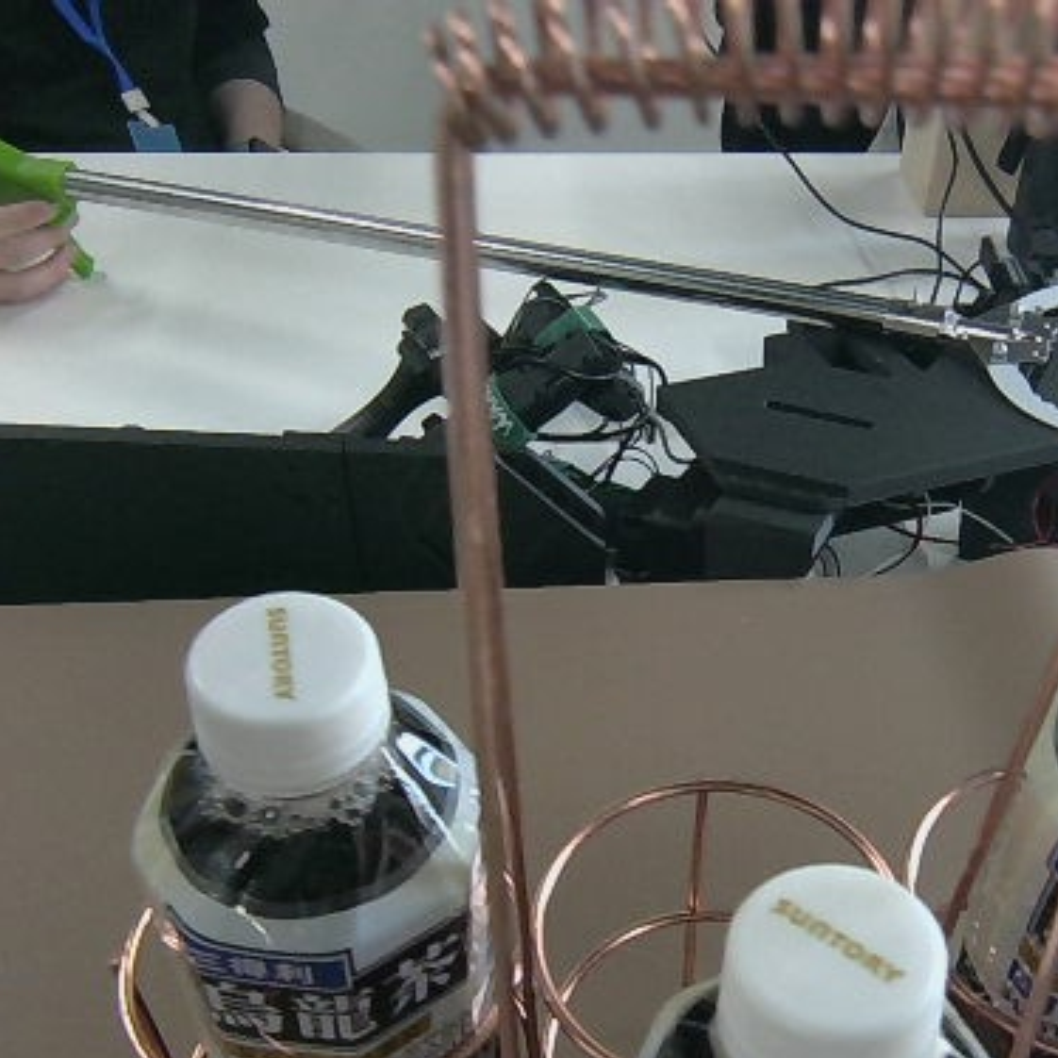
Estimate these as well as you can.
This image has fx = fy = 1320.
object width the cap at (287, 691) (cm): 3
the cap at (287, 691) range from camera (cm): 20
